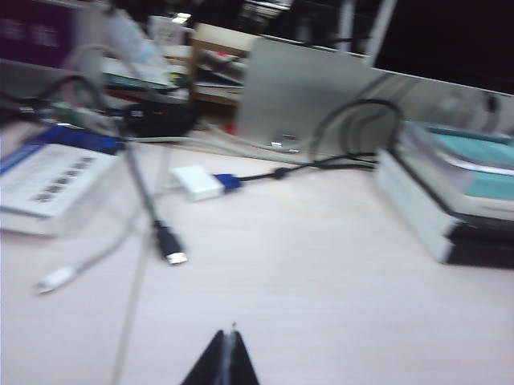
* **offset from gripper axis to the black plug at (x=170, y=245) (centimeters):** left: 8, down: 12
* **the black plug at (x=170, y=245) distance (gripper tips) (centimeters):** 25
